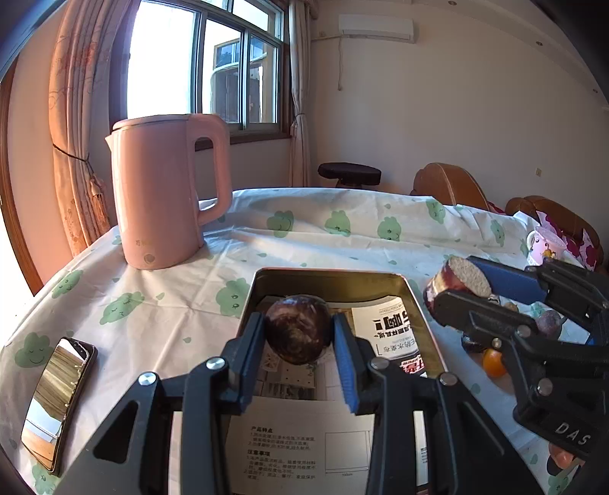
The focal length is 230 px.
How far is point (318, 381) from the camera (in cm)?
16.8
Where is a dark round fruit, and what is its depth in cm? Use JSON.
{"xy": [299, 322], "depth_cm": 10.8}
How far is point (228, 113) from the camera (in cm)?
141.6
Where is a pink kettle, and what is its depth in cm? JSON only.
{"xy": [159, 215], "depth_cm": 26.9}
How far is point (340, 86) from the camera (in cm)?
193.7
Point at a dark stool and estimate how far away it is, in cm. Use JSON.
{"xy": [354, 176], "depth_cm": 189.6}
